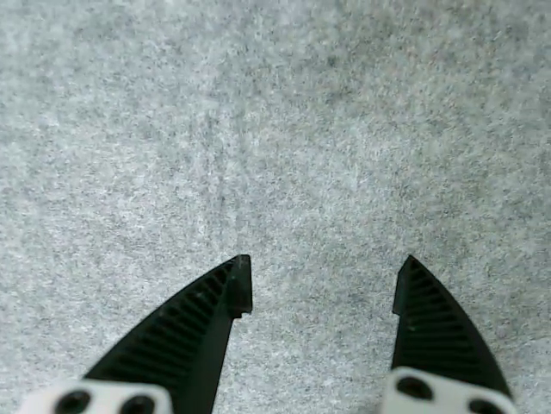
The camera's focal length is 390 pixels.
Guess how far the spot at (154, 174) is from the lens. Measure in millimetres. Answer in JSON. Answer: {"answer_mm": 190}
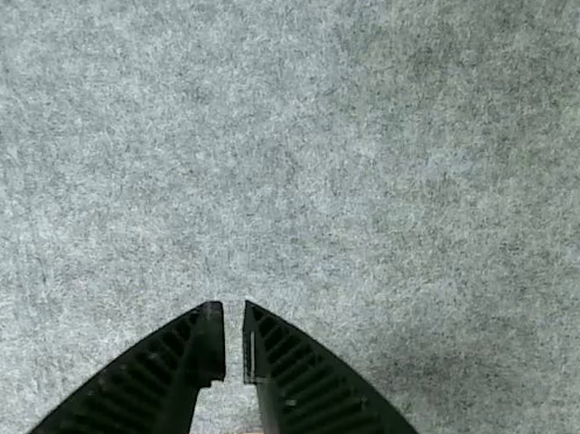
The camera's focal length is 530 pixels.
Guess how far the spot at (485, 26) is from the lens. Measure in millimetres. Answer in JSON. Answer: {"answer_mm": 235}
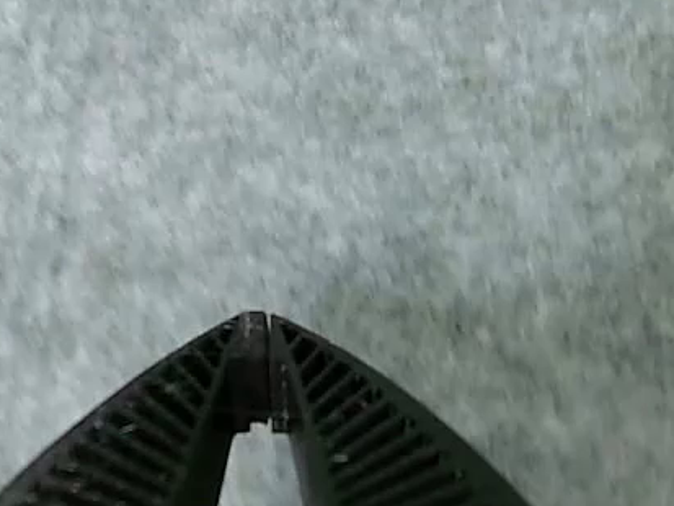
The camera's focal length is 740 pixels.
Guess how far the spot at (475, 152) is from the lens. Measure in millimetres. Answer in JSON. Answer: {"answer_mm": 140}
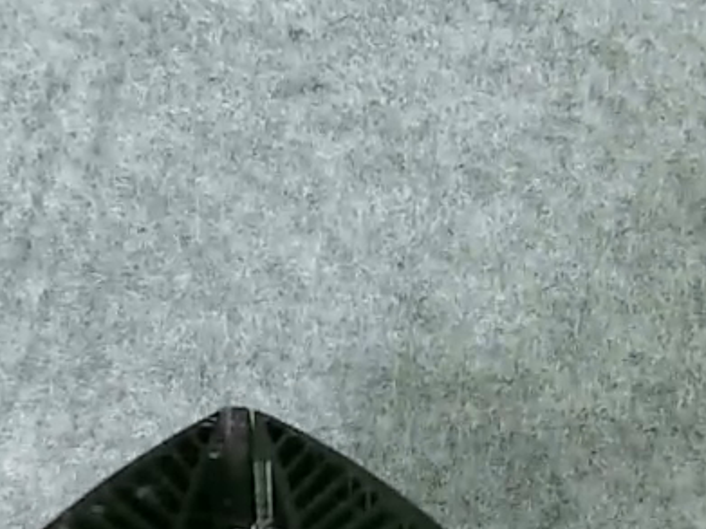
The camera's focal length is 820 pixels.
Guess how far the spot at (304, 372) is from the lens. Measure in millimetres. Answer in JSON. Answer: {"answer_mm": 184}
